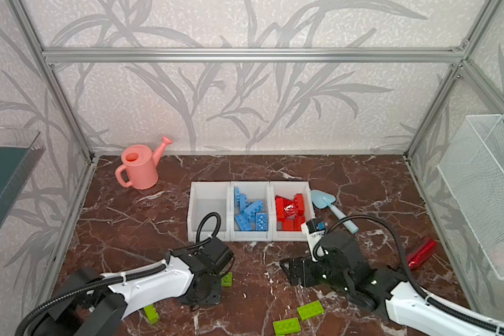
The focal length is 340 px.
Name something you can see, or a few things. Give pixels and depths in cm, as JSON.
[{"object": "blue lego", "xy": [260, 221], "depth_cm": 99.9}, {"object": "green lego", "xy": [285, 326], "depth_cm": 83.9}, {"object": "green lego right tilted", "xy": [309, 310], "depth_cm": 86.8}, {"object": "blue lego", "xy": [245, 222], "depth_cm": 102.5}, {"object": "pink watering can", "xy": [139, 170], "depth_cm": 106.7}]
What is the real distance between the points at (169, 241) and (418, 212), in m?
0.783
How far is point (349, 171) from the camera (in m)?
1.182
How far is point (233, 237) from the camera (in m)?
0.973
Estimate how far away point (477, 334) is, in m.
0.468
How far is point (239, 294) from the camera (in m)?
0.902
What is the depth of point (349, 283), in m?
0.638
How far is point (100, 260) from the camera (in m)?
0.966
